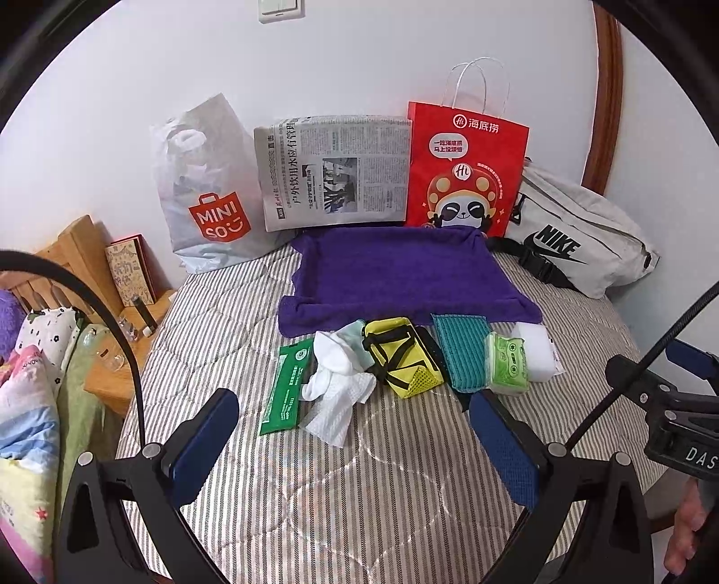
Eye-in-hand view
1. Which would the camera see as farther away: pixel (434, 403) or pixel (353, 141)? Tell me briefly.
Pixel (353, 141) is further away.
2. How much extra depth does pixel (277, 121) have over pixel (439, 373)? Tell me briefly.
About 106 mm.
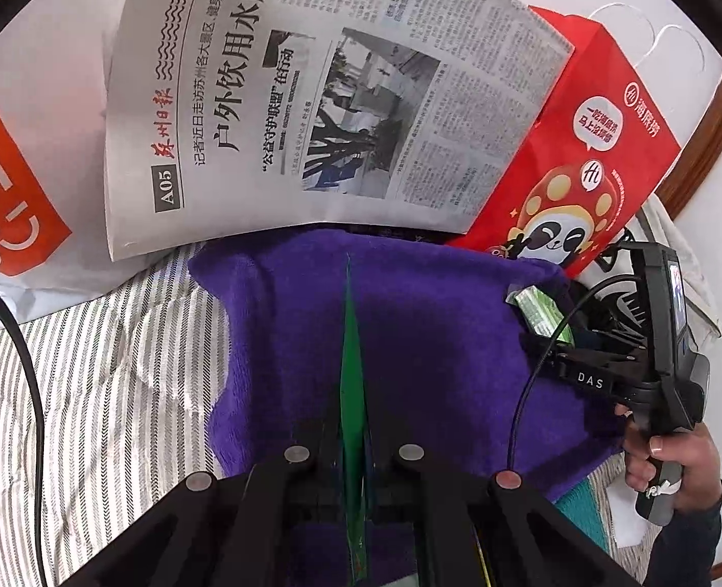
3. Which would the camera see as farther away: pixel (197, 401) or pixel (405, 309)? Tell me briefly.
Pixel (405, 309) is further away.
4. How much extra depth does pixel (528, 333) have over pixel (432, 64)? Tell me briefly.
About 113 mm.
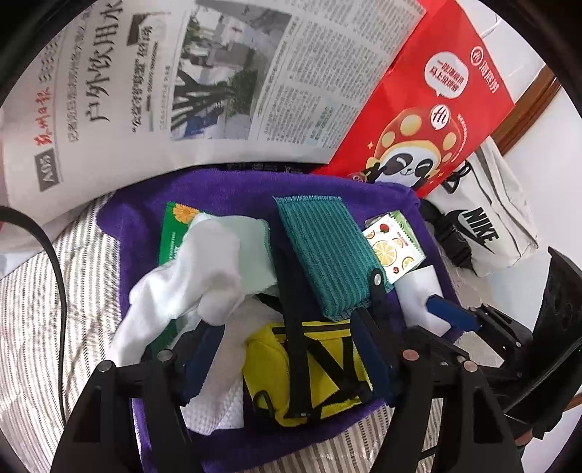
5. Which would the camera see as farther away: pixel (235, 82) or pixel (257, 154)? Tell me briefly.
Pixel (257, 154) is further away.
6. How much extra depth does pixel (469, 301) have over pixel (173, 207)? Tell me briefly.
About 142 mm.
